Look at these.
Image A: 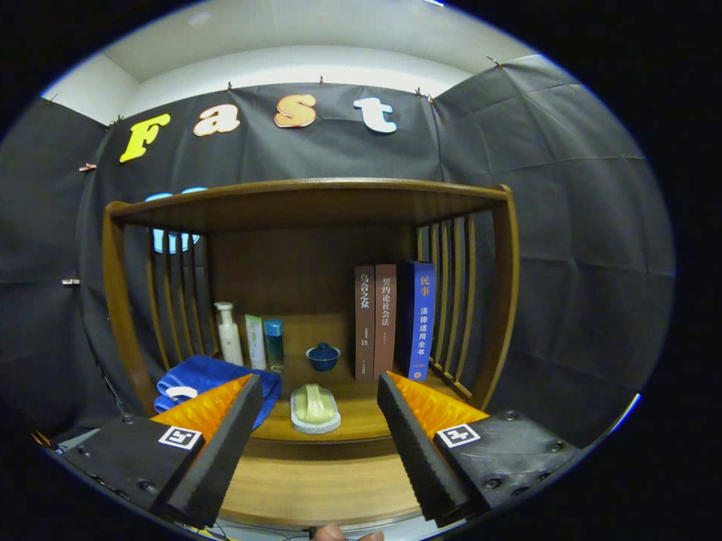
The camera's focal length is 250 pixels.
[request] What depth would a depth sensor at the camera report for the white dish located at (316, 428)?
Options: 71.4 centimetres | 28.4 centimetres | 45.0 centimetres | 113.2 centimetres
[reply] 28.4 centimetres
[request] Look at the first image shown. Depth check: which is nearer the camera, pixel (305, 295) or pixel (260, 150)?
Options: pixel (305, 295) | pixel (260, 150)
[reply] pixel (305, 295)
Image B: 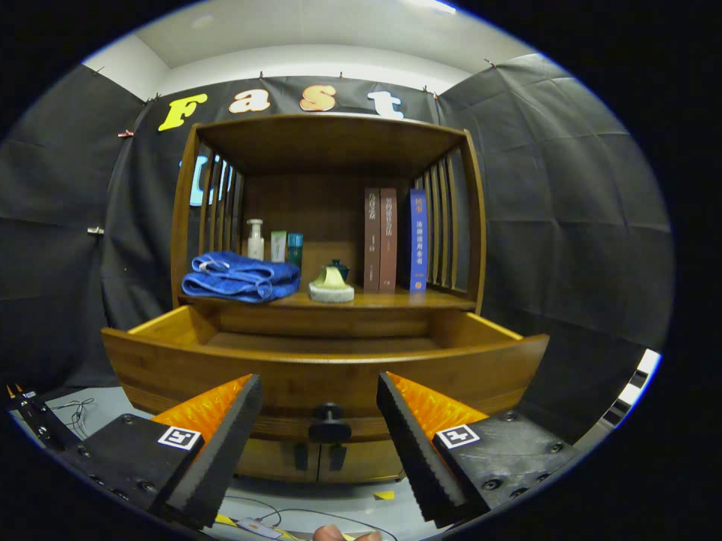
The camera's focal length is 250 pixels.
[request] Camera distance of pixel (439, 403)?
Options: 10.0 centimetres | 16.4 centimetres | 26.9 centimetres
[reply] 10.0 centimetres
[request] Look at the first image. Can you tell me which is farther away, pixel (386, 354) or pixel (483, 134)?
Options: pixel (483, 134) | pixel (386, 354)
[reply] pixel (483, 134)
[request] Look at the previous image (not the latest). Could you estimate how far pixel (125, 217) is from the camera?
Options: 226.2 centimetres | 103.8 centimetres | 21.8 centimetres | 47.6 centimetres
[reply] 21.8 centimetres
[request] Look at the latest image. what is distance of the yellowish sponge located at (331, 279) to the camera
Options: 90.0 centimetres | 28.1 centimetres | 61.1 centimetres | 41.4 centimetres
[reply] 41.4 centimetres
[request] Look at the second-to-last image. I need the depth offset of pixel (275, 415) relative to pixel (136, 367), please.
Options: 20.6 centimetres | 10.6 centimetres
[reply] 10.6 centimetres
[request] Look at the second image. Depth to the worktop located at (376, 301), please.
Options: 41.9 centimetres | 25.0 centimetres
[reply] 41.9 centimetres
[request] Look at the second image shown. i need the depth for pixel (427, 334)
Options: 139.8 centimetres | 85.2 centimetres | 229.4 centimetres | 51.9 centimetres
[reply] 51.9 centimetres
